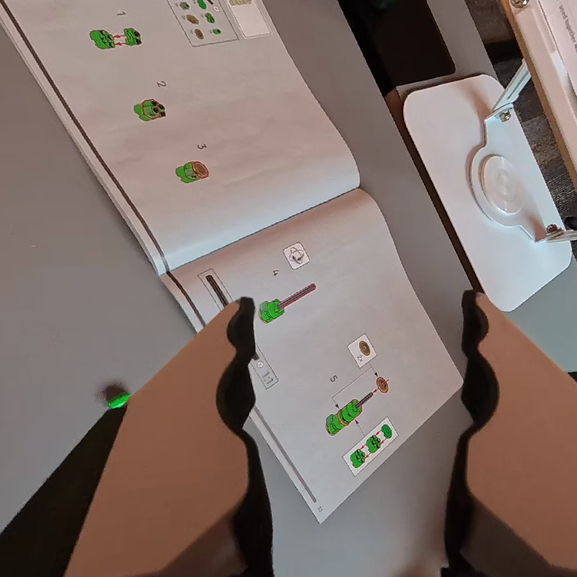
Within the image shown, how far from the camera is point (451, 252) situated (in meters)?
0.407

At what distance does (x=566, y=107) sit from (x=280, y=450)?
0.295 metres

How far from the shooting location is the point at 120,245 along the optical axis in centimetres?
29.5

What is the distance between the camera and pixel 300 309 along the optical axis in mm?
328

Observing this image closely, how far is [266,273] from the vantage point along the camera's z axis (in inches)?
12.67

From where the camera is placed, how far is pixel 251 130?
345mm

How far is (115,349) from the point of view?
279 millimetres

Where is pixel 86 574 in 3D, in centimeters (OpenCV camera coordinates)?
(-2.7, 3.9, 6.3)

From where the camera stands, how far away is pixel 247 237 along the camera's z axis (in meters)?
0.331

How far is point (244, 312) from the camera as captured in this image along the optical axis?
0.427 ft

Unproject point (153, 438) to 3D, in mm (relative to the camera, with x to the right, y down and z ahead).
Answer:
(-24, 28, 86)

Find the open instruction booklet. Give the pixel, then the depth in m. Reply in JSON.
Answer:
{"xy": [198, 126], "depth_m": 0.332}
